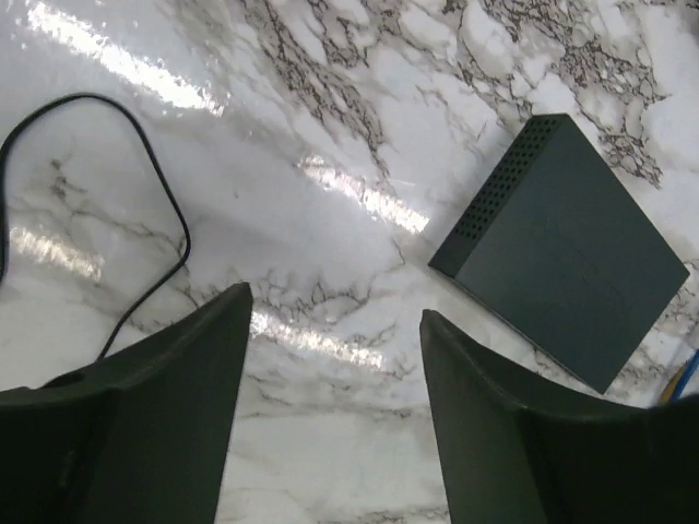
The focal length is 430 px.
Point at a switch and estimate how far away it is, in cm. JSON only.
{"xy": [568, 251], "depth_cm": 23.3}
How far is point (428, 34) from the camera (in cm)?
19.8
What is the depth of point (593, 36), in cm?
23.1
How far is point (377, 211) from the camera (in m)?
0.213
